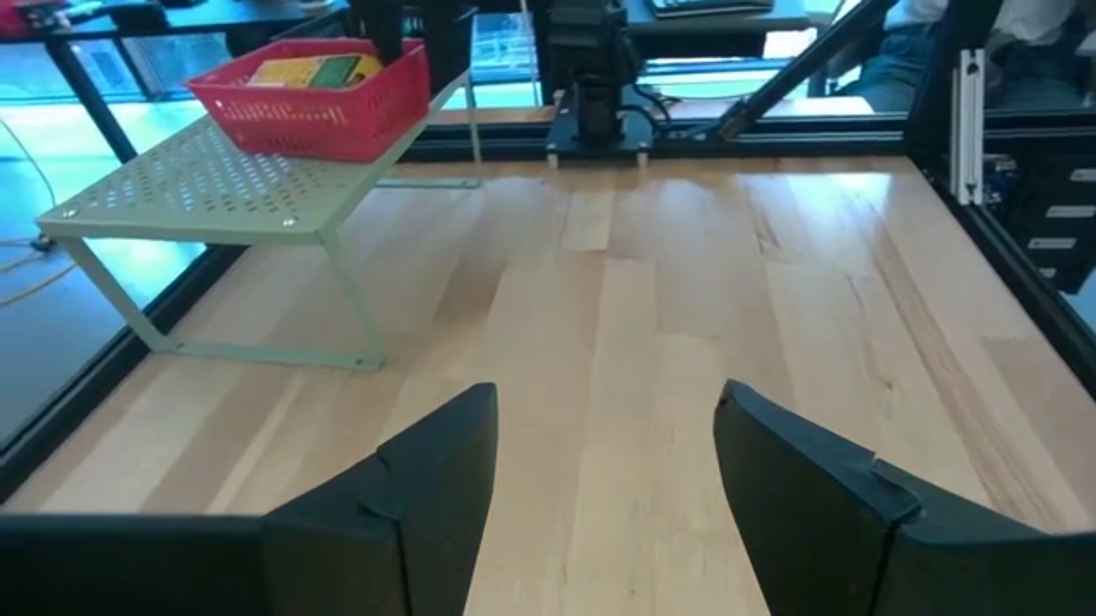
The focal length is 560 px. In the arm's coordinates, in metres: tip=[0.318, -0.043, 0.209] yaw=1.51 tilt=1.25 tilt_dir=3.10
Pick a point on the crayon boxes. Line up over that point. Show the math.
Crayon boxes: pixel (317, 69)
Spot straight below the gripper: below the picture
Gap right in the picture: about -0.185 m
Gap up in the picture: about 0.350 m
Picture right, in the arm's axes = (cos(yaw), sin(yaw)) = (cos(1.51), sin(1.51)) = (0.061, 0.998)
Picture up, in the arm's axes = (-sin(yaw), cos(yaw)) = (-0.998, 0.061)
Move = gap right * picture right + gap up * picture up = -0.185 * (0.061, 0.998) + 0.350 * (-0.998, 0.061) = (-0.361, -0.163) m
Goal = tip + move = (0.318, -0.043) + (-0.361, -0.163) = (-0.043, -0.206) m
Distance to move = sqrt((-0.361)^2 + (-0.163)^2) = 0.396 m
Lined up before moving (within 0.02 m)? 0.396 >= 0.02, so no
